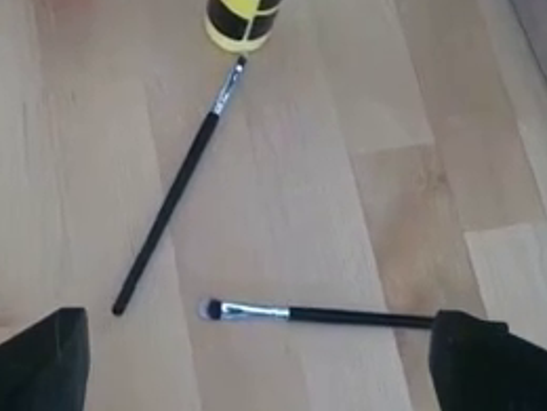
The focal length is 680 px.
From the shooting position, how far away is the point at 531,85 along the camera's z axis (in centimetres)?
37.9

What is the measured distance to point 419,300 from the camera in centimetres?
32.7

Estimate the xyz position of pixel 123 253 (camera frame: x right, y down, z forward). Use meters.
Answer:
(-0.068, 0.022, 0.302)

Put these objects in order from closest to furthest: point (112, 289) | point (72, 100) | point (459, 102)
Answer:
point (112, 289), point (72, 100), point (459, 102)

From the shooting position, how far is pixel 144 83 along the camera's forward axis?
0.33m

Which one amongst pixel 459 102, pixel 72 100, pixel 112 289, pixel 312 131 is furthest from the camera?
pixel 459 102

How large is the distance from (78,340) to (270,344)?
0.705ft

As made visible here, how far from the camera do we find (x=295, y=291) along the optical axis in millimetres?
315

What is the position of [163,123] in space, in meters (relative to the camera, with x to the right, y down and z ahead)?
(-0.053, -0.039, 0.326)

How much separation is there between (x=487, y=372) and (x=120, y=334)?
0.733ft

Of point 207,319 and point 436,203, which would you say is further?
point 436,203

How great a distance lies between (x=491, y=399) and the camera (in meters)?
0.09

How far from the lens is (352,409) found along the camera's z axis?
0.996 ft

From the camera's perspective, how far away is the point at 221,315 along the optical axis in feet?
0.99

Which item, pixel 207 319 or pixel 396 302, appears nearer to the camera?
pixel 207 319

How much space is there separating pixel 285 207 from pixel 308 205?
0.01 meters

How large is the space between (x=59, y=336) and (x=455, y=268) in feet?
0.89

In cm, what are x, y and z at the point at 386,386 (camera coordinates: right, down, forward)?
(5.0, 8.1, 31.0)

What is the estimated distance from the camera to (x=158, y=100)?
329 mm

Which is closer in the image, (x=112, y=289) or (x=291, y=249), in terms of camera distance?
(x=112, y=289)

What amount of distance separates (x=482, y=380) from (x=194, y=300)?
0.723ft

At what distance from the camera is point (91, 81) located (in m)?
0.32

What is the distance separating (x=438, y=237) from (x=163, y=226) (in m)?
0.13
